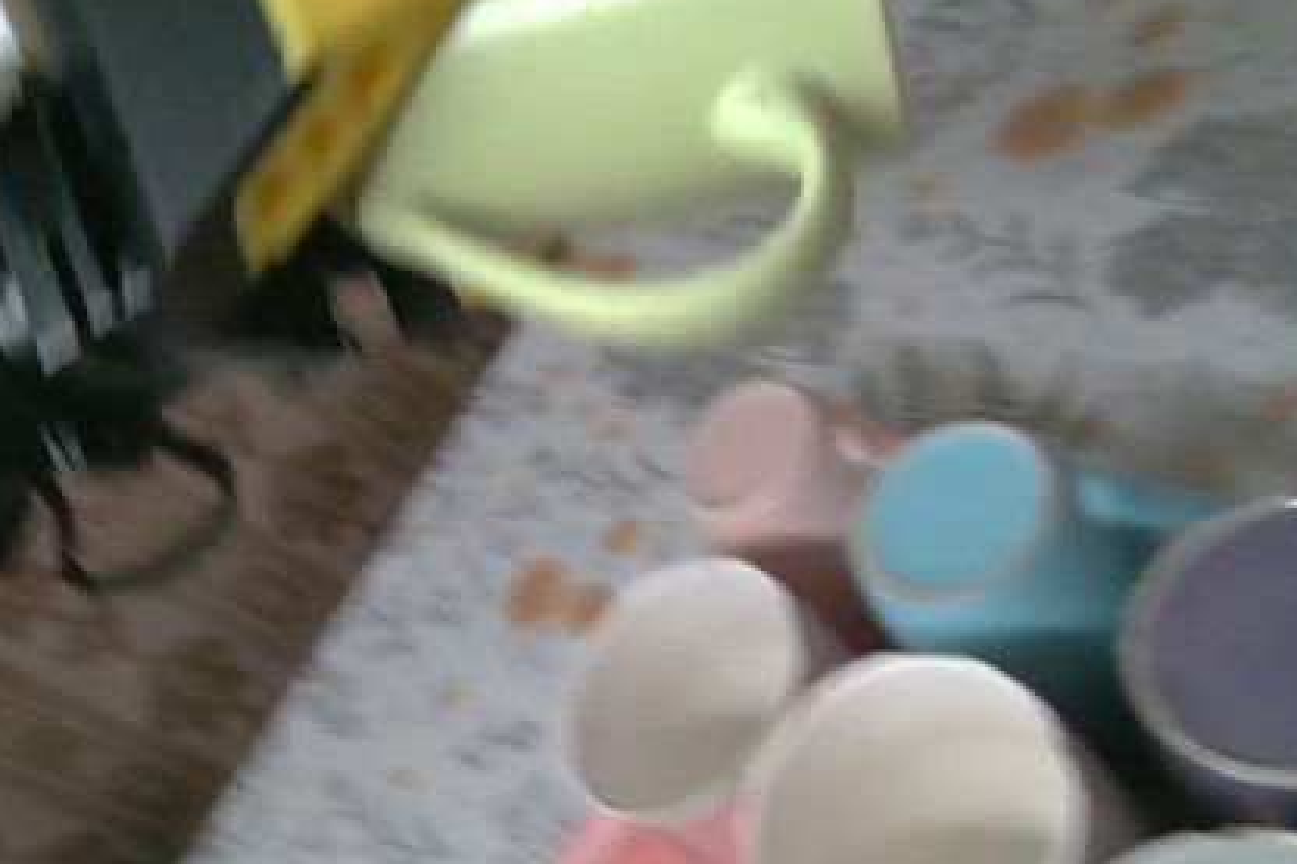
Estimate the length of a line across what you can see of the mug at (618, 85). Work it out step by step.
Actual size ~ 7.3 cm
Edges: (419, 85), (899, 85)
Size in the image = 899 - 419 = 480 px
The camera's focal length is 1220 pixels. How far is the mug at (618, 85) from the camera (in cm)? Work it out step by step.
Depth = focal length * actual size / size in the image = 1220 * 7.3 / 480 = 18.6 cm
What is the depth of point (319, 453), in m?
0.764
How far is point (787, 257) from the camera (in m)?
0.174
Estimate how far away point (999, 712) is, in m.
0.288
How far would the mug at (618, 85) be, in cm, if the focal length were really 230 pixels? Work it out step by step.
Depth = focal length * actual size / size in the image = 230 * 7.3 / 480 = 3.5 cm
